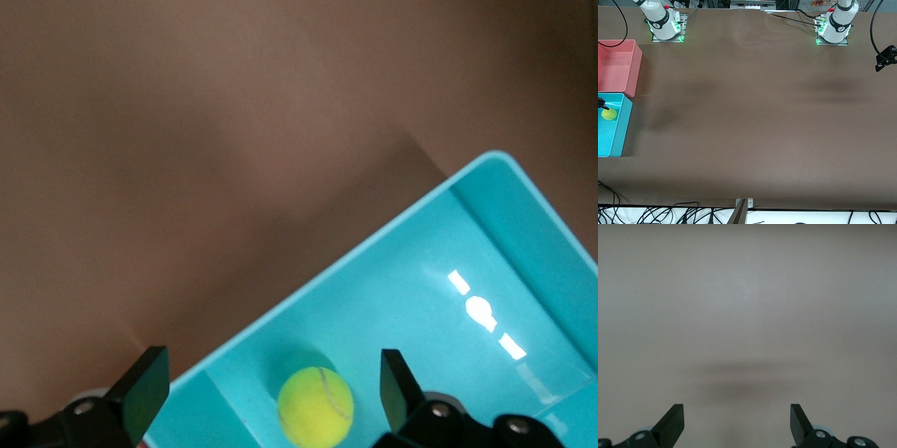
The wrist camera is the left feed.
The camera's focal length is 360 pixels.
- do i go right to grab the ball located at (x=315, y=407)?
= Yes.
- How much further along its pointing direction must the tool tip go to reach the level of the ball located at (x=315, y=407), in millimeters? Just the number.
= 102
